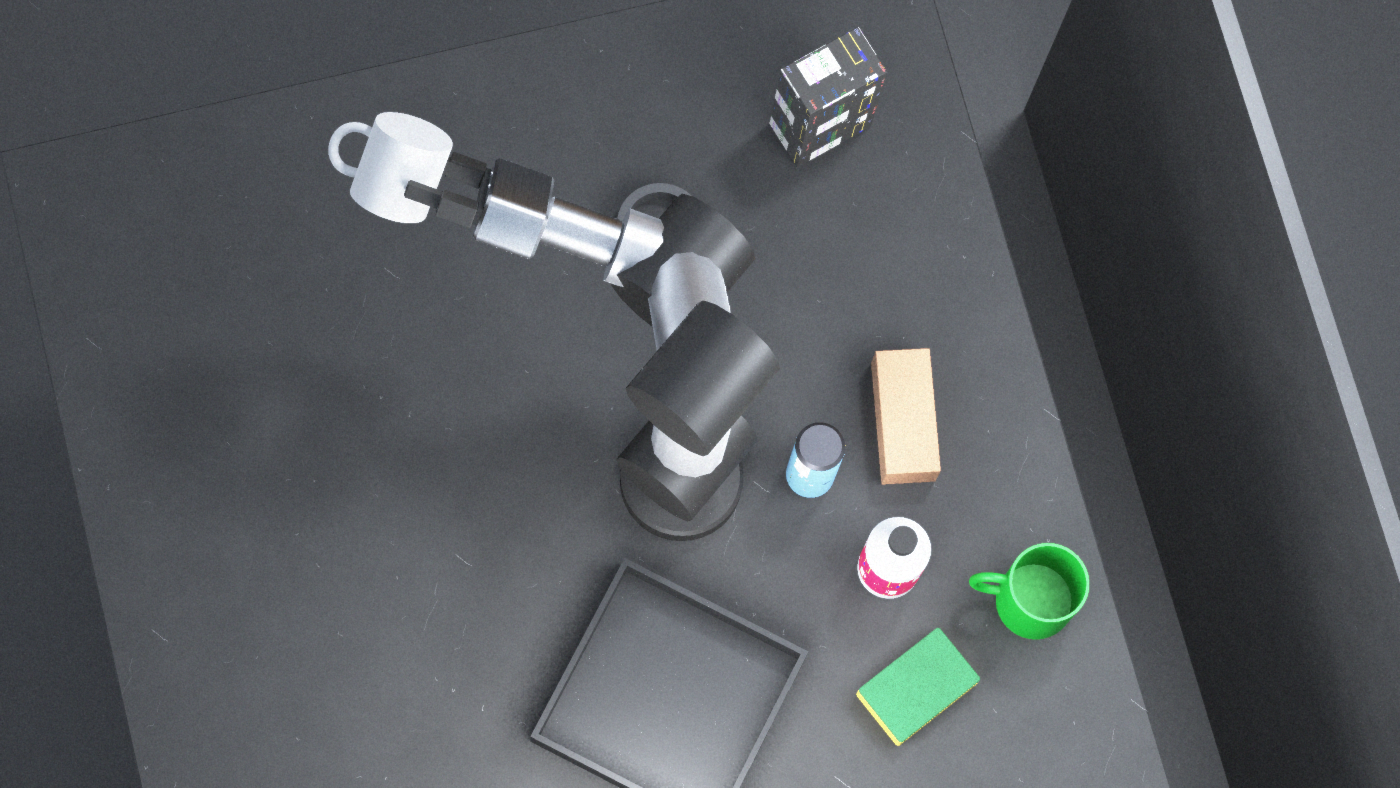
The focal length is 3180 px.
The bottle at [894, 557] sits 3.3m from the camera.
In this image, the depth of the box at [827, 96] is roughly 3.4m.
Measured from the camera, the mug at [394, 163] is 3.1m away.
Measured point to point, the tray at [667, 689] and the bottle at [894, 557] are 0.3m apart.
The depth of the tray at [667, 689] is 3.4m.
From the lens, the spot at [210, 317] is about 3.5m away.
In this image, the depth of the spot at [1059, 569] is roughly 3.4m.
Measured in 3D, the distance from the box at [827, 96] to the mug at [394, 163] is 0.5m.
